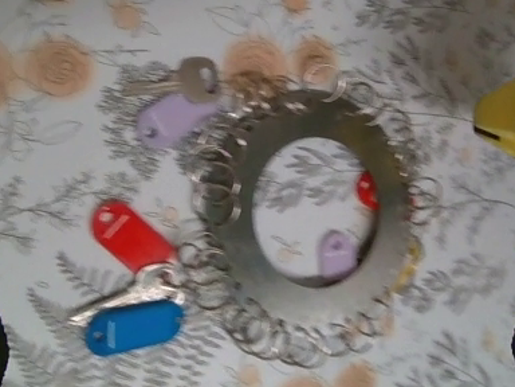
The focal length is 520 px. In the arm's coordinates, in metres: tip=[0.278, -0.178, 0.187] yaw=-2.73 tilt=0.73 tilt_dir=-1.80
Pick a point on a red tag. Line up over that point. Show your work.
Red tag: pixel (120, 229)
Going straight down, the gripper lands at: (82, 247)
Error right in the picture ≈ 0.017 m
Error up in the picture ≈ 0.008 m
Picture right, in the arm's axes = (cos(yaw), sin(yaw)) = (cos(-2.73), sin(-2.73)) = (-0.916, -0.400)
Picture up, in the arm's axes = (-sin(yaw), cos(yaw)) = (0.400, -0.916)
Move = error right × picture right + error up × picture up = 0.017 × (-0.916, -0.400) + 0.008 × (0.400, -0.916) = (-0.012, -0.014) m
Target = tip + move = (0.278, -0.178) + (-0.012, -0.014) = (0.266, -0.192) m
Distance to move = √((-0.012)² + (-0.014)²) = 0.018 m
Lined up before the move (within 0.02 m)? 0.018 < 0.02, so yes
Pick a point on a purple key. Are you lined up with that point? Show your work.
Purple key: pixel (168, 120)
Going straight down, the gripper lands at: (82, 247)
Error right in the picture ≈ 0.040 m
Error up in the picture ≈ 0.062 m
Picture right, in the arm's axes = (cos(yaw), sin(yaw)) = (cos(-2.73), sin(-2.73)) = (-0.916, -0.400)
Picture up, in the arm's axes = (-sin(yaw), cos(yaw)) = (0.400, -0.916)
Move = error right × picture right + error up × picture up = 0.040 × (-0.916, -0.400) + 0.062 × (0.400, -0.916) = (-0.012, -0.073) m
Target = tip + move = (0.278, -0.178) + (-0.012, -0.073) = (0.266, -0.251) m
Distance to move = √((-0.012)² + (-0.073)²) = 0.074 m
Lined up (within 0.02 m)? 0.074 ≥ 0.02, so no
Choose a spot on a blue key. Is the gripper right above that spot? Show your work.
Blue key: pixel (120, 329)
Going straight down, the gripper lands at: (82, 247)
Error right in the picture ≈ 0.017 m
Error up in the picture ≈ -0.039 m
Picture right, in the arm's axes = (cos(yaw), sin(yaw)) = (cos(-2.73), sin(-2.73)) = (-0.916, -0.400)
Picture up, in the arm's axes = (-sin(yaw), cos(yaw)) = (0.400, -0.916)
Move = error right × picture right + error up × picture up = 0.017 × (-0.916, -0.400) + (-0.039) × (0.400, -0.916) = (-0.031, 0.029) m
Target = tip + move = (0.278, -0.178) + (-0.031, 0.029) = (0.247, -0.149) m
Distance to move = √((-0.031)² + 0.029²) = 0.042 m
Lined up (within 0.02 m)? 0.042 ≥ 0.02, so no
